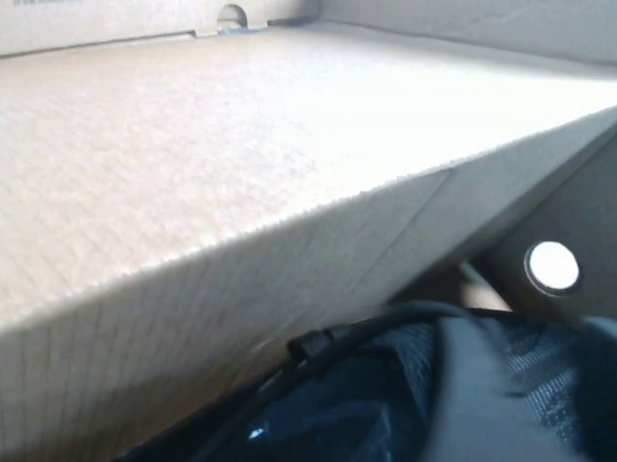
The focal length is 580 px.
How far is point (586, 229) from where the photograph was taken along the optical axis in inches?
10.23

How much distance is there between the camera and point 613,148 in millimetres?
240

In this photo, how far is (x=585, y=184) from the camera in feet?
0.829

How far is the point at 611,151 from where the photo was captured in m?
0.241

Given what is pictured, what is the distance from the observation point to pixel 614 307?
263 millimetres

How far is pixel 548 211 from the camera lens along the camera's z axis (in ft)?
0.882

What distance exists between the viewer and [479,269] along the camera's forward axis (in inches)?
11.87

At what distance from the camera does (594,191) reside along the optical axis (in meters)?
0.251

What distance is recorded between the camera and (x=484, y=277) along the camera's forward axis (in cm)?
30.1
